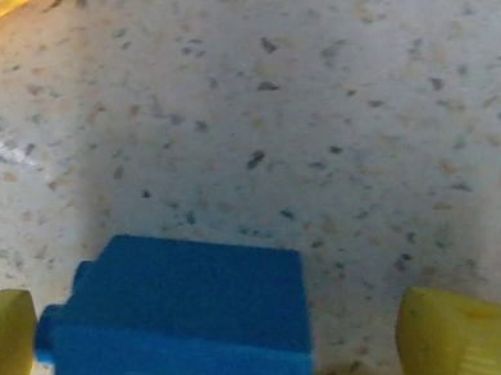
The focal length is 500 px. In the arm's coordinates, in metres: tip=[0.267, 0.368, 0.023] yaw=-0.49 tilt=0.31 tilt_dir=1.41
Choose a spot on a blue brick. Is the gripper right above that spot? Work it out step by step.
Blue brick: pixel (181, 341)
Going straight down, the gripper lands at: (215, 314)
Error right in the picture ≈ -0.002 m
Error up in the picture ≈ 0.007 m, after correcting for the viewing angle (in raw pixels, the point is below the landing spot)
Picture right, in the arm's axes = (cos(yaw), sin(yaw)) = (cos(-0.49), sin(-0.49)) = (0.882, -0.471)
Picture up, in the arm's axes = (-sin(yaw), cos(yaw)) = (0.471, 0.882)
Move = error right * picture right + error up * picture up = -0.002 * (0.882, -0.471) + 0.007 * (0.471, 0.882) = (0.002, 0.007) m
New position = tip + move = (0.267, 0.368) + (0.002, 0.007) = (0.269, 0.375) m
Distance to move = sqrt(0.002^2 + 0.007^2) = 0.007 m
Lined up (within 0.02 m)? 0.007 < 0.02, so yes
